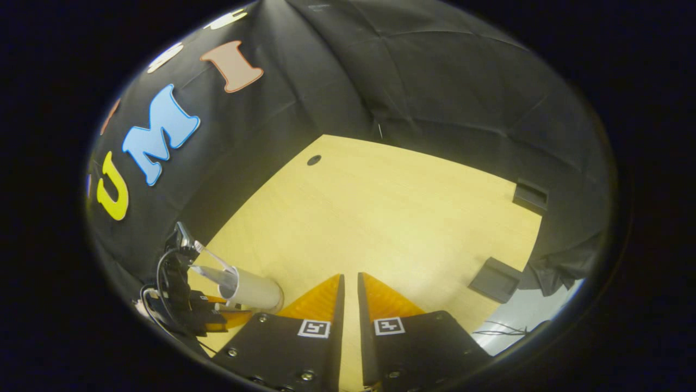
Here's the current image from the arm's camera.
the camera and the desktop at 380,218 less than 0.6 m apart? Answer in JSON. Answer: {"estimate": true}
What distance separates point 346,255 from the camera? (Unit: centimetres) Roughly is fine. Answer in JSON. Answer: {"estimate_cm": 31}
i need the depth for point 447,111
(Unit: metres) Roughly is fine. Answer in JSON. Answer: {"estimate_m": 0.39}
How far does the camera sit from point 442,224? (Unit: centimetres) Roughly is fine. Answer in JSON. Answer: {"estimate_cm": 26}
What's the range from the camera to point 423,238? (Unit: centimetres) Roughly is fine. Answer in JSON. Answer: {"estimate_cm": 26}
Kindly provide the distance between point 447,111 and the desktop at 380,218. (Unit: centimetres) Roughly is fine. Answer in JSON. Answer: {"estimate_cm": 40}
